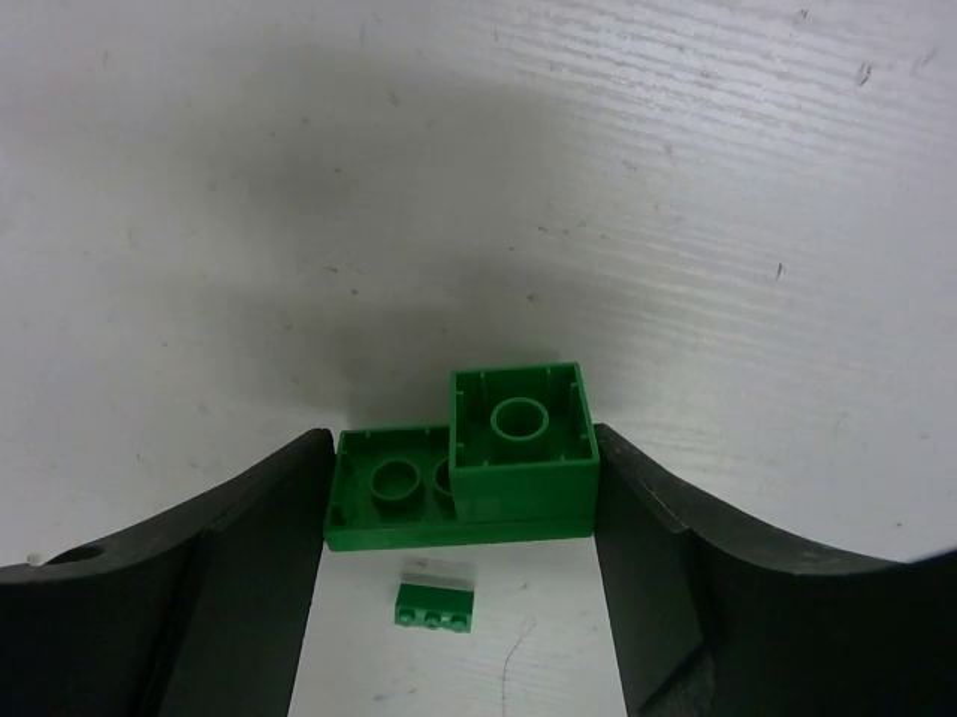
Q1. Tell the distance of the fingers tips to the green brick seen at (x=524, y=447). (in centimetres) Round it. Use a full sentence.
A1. The green brick seen at (x=524, y=447) is located 3 centimetres from the end effector's fingertips.

